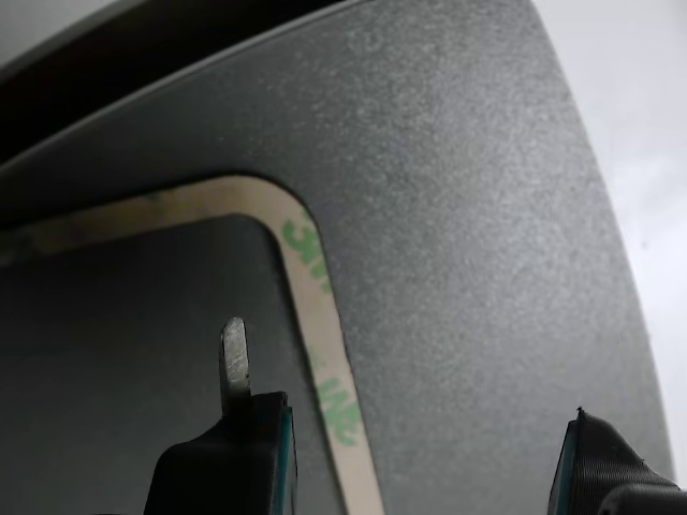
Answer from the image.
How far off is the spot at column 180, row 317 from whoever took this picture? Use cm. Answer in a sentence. From the lens, the spot at column 180, row 317 is about 20.7 cm away.
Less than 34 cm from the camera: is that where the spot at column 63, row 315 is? Yep.
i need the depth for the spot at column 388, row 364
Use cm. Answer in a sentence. From the lens, the spot at column 388, row 364 is about 21.2 cm away.
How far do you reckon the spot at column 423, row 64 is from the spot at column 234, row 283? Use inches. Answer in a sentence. The estimated distance from the spot at column 234, row 283 to the spot at column 423, row 64 is 3.1 in.
